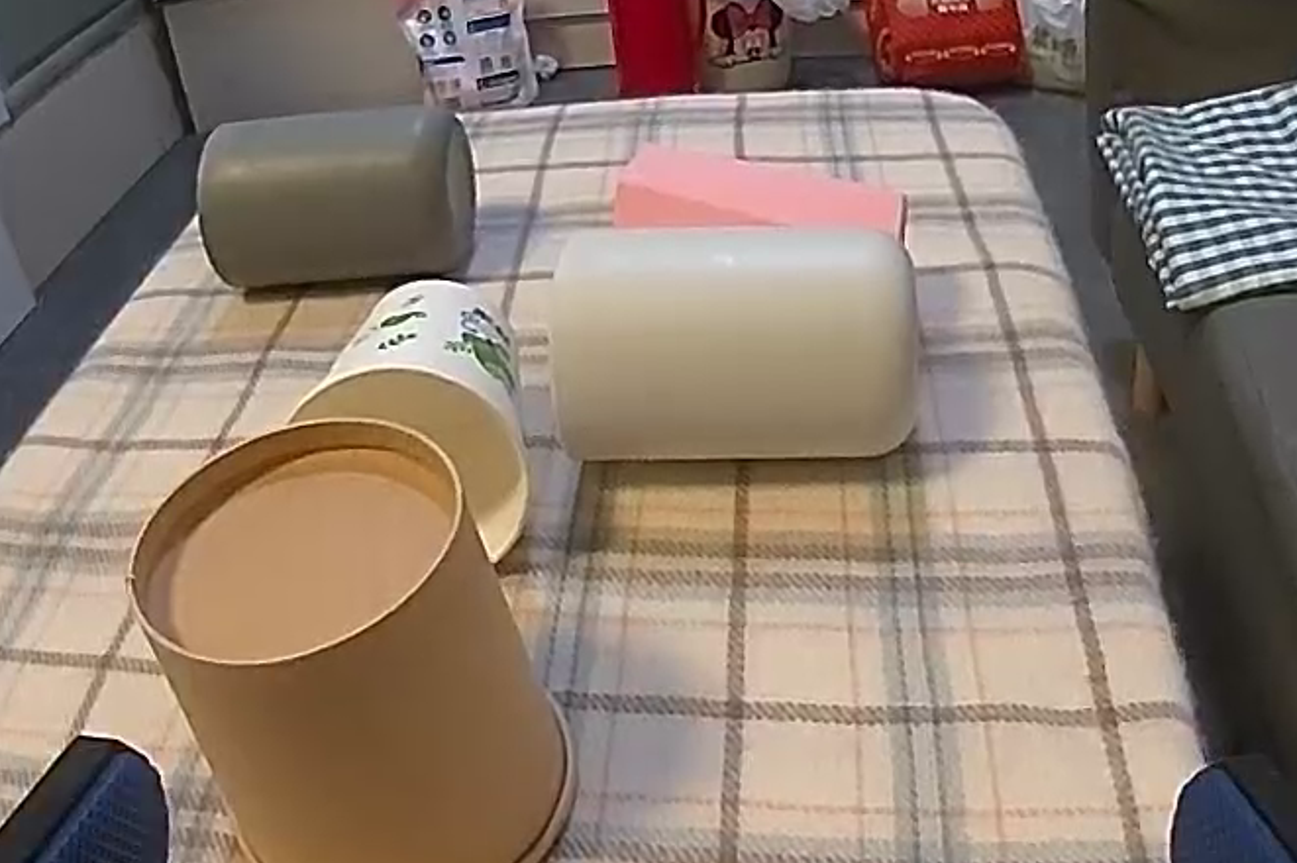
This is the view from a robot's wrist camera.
If this photo were mirrored horizontally, would the wide cylinder located at (691, 340) appear to the left or right of the white cup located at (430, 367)? Left.
In the camera view, does sliding the white cup away from the wide cylinder located at (691, 340) mean moving it right or left? Left.
